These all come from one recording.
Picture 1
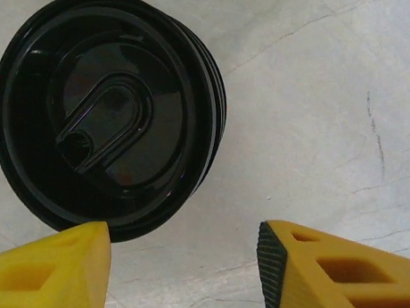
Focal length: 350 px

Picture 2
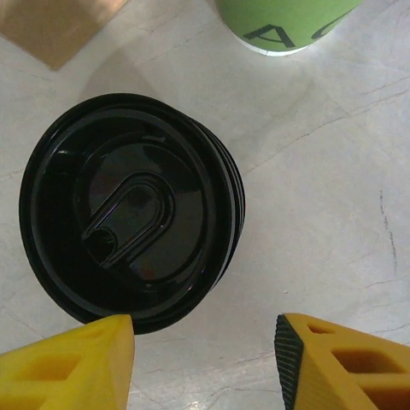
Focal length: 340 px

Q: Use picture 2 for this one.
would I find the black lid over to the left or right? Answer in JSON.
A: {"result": "left"}
